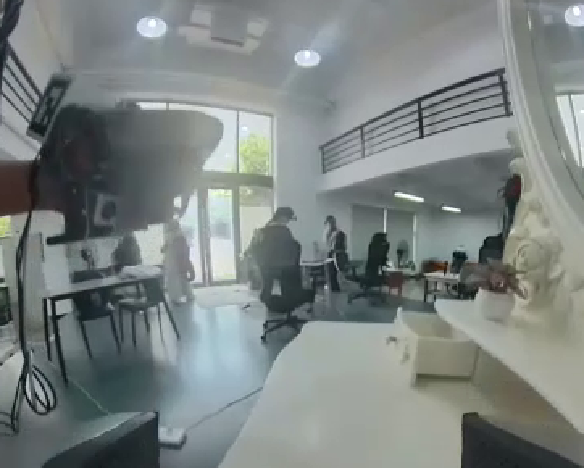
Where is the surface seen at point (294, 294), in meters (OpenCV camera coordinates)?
(0.030, 0.921, 3.679)

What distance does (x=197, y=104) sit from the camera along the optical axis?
27.618 feet

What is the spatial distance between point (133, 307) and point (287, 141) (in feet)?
26.29

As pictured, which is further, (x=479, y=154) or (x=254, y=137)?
(x=254, y=137)

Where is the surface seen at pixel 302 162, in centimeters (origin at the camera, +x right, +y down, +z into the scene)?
(38.8, -282.5, 976.0)

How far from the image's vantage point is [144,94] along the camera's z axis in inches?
298.17

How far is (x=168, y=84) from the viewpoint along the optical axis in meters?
7.80

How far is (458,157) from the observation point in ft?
17.01

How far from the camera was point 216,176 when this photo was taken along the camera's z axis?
8944mm

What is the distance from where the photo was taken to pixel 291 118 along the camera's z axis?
960.3cm

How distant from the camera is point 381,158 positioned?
7.33 meters

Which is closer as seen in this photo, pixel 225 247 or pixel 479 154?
pixel 479 154

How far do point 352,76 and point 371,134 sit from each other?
2628 mm

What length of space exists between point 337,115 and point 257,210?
4755mm

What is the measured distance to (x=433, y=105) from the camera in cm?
575.9

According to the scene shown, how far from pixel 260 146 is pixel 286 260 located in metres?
6.96

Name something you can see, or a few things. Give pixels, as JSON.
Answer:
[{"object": "small white box", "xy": [444, 351]}]
